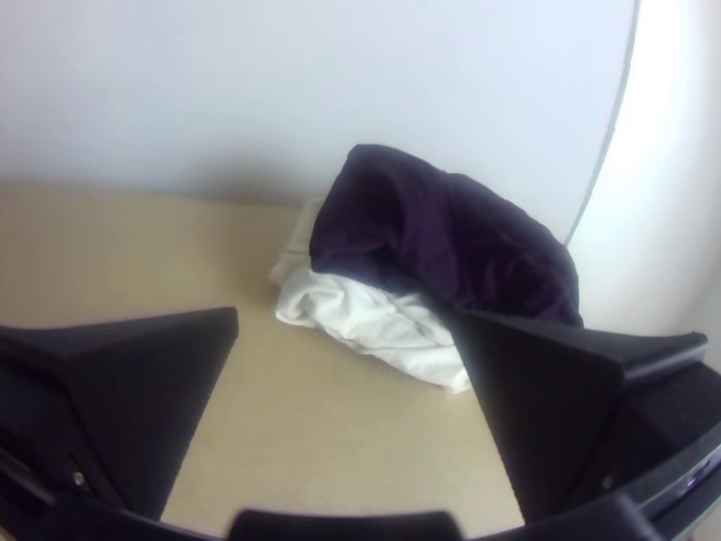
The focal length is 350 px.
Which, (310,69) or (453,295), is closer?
(453,295)

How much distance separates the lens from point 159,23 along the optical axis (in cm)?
43.8

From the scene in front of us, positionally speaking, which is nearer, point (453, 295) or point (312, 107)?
point (453, 295)

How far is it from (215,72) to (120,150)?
1.004 ft

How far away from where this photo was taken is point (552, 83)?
52.4 cm

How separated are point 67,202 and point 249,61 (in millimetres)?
450

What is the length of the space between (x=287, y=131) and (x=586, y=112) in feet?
2.048

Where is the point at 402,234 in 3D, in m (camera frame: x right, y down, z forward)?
(0.034, -0.028, 0.277)

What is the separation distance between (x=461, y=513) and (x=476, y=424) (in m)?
0.095

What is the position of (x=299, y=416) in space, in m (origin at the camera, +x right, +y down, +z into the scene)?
(-0.053, 0.133, 0.288)

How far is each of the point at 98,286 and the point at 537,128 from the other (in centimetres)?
79.9

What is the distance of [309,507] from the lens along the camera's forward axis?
8.78 inches

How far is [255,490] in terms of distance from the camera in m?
0.226

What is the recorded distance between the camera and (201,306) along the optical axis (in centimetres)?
36.8

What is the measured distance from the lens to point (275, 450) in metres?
0.258

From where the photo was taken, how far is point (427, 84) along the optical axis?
0.545 meters

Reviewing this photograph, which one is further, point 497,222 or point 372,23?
point 372,23

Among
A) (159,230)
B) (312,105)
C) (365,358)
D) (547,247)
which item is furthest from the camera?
(312,105)

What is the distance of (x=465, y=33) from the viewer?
0.478 metres

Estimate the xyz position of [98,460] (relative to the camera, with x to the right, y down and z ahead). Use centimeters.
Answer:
(-4.8, 3.8, 4.3)

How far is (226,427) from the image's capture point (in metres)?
0.264

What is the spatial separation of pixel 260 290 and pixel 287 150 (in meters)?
0.337

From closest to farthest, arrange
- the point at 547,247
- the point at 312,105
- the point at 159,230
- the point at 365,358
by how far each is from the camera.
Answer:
1. the point at 547,247
2. the point at 365,358
3. the point at 159,230
4. the point at 312,105
